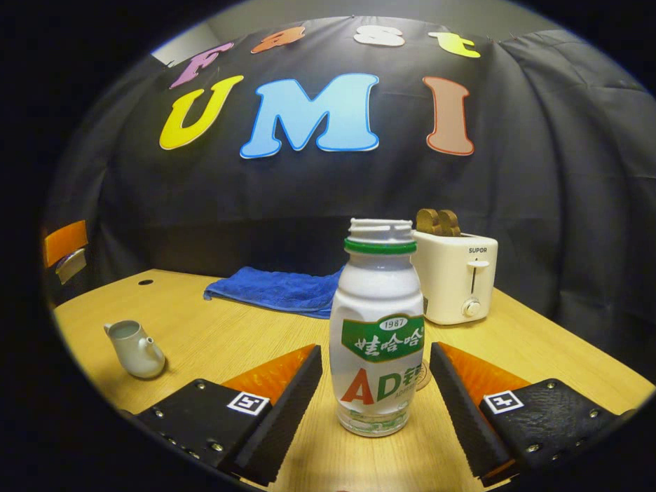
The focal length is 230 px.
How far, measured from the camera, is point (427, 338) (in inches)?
9.98

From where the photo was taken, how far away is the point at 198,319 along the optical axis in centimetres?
30.3

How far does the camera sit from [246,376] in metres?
0.098

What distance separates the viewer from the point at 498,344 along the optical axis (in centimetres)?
19.8

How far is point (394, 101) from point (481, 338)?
576mm

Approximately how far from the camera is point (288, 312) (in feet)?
1.166

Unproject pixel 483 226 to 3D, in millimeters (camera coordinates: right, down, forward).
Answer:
(383, -61, 456)

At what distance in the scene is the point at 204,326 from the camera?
285mm

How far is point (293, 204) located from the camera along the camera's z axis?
47.1 cm

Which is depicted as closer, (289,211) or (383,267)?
(383,267)

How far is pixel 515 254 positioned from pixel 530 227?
9.9 cm

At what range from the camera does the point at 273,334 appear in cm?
27.9

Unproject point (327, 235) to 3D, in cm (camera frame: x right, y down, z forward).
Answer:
(-0.1, -2.6, 48.2)

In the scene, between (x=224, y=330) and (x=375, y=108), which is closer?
(x=224, y=330)

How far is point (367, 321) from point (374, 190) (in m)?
0.415

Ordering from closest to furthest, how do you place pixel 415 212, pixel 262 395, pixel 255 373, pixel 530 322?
1. pixel 262 395
2. pixel 255 373
3. pixel 530 322
4. pixel 415 212

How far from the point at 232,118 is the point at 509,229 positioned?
786 mm

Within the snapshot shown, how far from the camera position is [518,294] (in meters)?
0.436

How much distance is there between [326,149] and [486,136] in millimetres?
431

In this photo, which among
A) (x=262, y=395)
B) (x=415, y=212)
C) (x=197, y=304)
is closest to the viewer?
(x=262, y=395)

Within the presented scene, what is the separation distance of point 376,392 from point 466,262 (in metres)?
0.235

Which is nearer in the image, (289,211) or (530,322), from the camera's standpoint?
(530,322)

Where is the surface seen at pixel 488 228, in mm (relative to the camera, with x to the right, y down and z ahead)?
(397, -55, 455)
